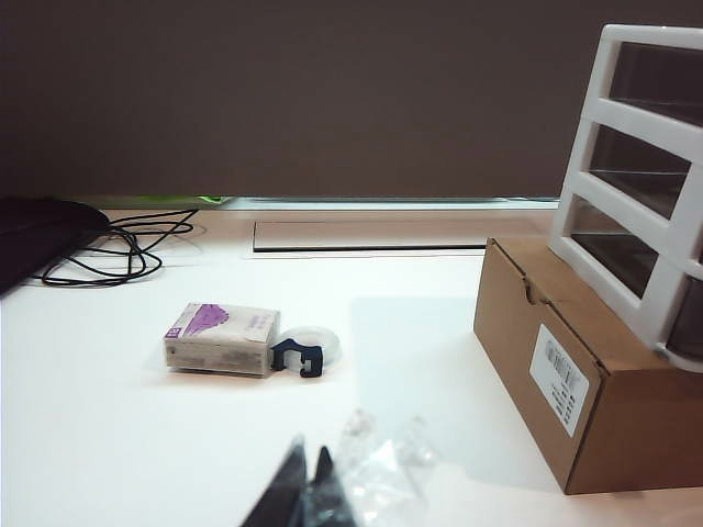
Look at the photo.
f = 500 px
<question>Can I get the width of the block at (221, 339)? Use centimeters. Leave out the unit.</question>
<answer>8.1</answer>
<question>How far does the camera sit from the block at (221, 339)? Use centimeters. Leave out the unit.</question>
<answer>37.6</answer>
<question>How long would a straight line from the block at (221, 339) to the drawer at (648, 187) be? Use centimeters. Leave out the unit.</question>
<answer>31.0</answer>
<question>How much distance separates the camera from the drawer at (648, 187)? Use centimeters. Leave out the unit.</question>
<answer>31.4</answer>
